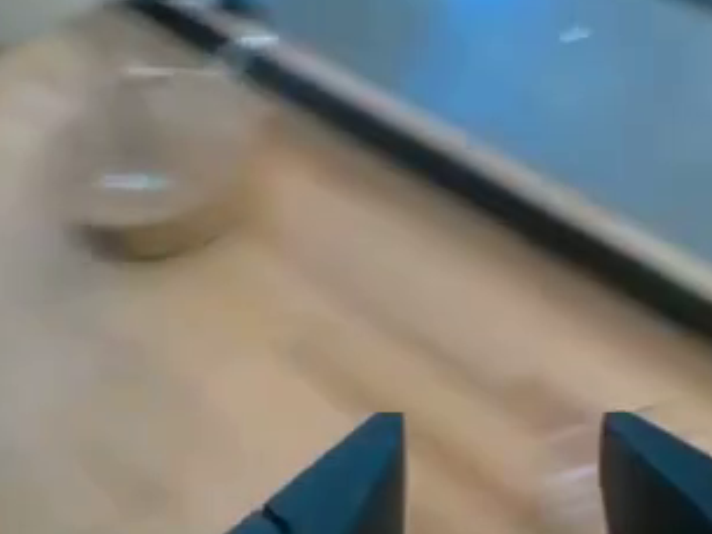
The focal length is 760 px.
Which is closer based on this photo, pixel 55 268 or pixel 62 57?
pixel 55 268

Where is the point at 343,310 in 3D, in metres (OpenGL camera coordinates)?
(-0.006, -0.026, -0.444)

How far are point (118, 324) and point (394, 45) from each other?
156.4 cm

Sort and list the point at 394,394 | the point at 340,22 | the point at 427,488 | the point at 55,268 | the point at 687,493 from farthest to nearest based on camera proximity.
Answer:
the point at 340,22 → the point at 55,268 → the point at 394,394 → the point at 427,488 → the point at 687,493

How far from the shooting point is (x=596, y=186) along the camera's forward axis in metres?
1.536

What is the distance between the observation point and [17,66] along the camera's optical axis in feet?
2.086

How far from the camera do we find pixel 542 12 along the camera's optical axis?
1867mm

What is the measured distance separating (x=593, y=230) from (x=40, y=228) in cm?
35.7

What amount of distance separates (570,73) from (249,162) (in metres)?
1.410

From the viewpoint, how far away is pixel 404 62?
186.3cm

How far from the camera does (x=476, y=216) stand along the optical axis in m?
0.464

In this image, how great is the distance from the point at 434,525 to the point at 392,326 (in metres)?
0.117

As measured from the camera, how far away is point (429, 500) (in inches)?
14.56

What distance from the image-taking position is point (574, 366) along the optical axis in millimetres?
394

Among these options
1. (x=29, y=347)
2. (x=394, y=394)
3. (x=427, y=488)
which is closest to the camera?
(x=427, y=488)

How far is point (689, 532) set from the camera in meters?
0.073

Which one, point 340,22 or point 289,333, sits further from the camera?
point 340,22

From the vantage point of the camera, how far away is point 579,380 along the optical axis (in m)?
0.389

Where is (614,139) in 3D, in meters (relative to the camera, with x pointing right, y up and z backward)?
(0.556, 0.274, -1.595)

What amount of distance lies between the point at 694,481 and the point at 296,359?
1.188 ft

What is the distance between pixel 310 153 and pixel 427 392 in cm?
19.7

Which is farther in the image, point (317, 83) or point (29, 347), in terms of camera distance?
point (317, 83)

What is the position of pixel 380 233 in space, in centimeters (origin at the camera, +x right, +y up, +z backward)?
(1.6, 2.0, -47.1)
